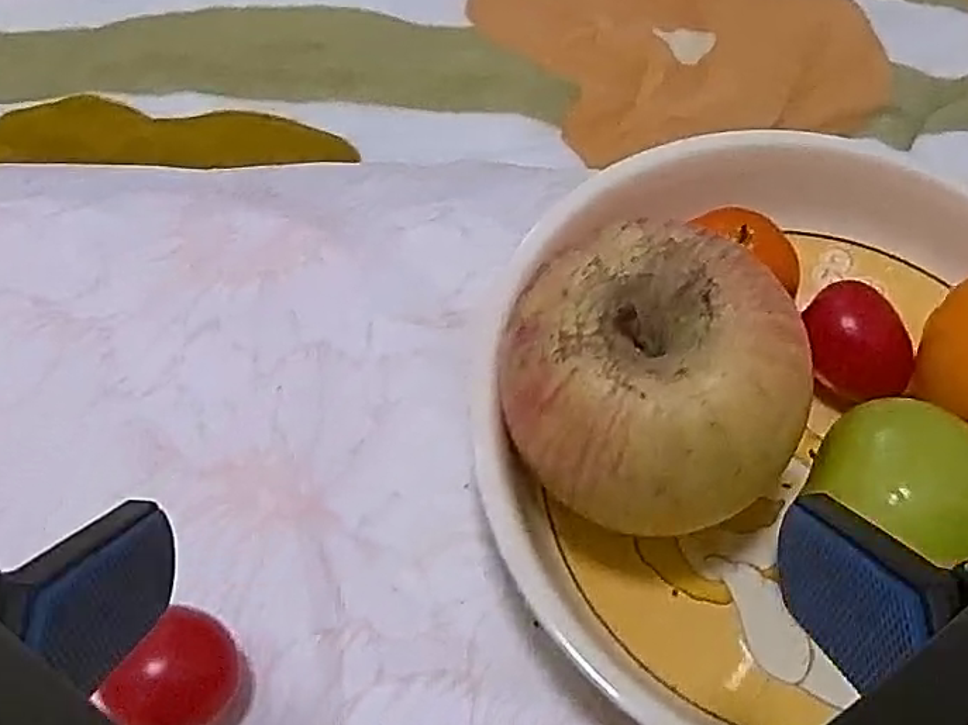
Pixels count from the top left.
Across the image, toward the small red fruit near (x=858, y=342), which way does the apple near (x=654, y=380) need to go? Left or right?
right
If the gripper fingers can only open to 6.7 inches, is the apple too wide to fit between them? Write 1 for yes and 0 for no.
0
